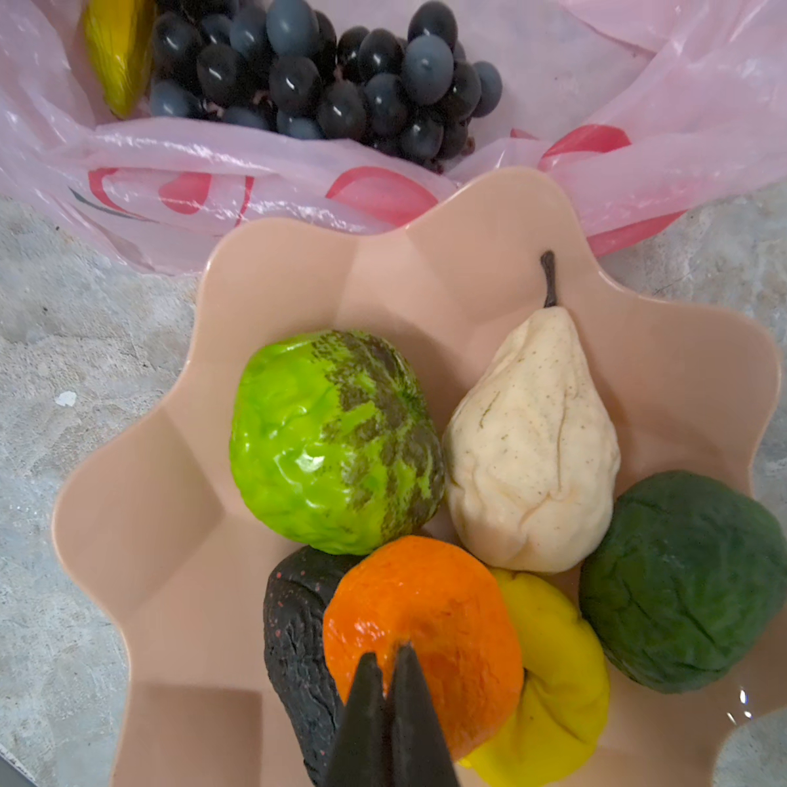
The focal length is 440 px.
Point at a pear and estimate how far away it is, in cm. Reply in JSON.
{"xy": [531, 442], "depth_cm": 14.7}
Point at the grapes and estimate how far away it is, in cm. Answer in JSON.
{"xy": [320, 75], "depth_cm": 16.5}
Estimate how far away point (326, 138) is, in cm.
16.6
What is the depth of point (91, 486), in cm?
14.0
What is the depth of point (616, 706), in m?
0.18
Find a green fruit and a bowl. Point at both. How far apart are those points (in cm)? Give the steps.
Green fruit: at (328, 442), depth ≈ 12.6 cm
Bowl: at (162, 477), depth ≈ 15.6 cm
Difference across the image ≈ 6.4 cm
Depth difference = 15.6 - 12.6 = 3.0 cm
Total distance = sqrt(difference across the image^2 + depth difference^2) = sqrt(6.4^2 + 3.0^2) = 7.1 cm
